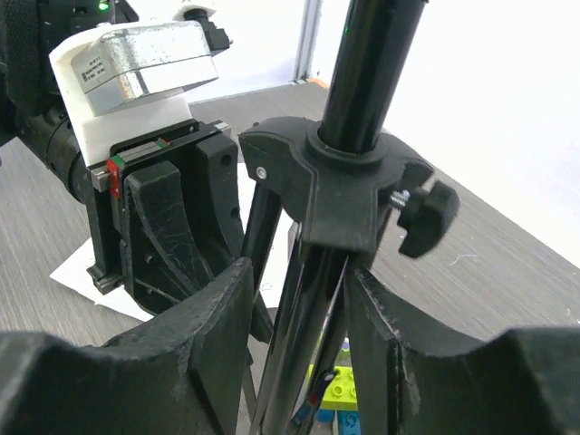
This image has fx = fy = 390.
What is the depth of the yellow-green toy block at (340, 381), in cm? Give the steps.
Actual size ≈ 3.4 cm
Edges: (339, 409), (341, 367)
Size in the image = √((341 − 339)² + (409 − 367)²) = 42 px
Distance = focal length × actual size / size in the image = 390 × 3.4 / 42 = 31.6 cm
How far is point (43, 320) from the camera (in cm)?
40.1
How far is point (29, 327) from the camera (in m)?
0.39
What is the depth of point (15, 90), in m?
0.21
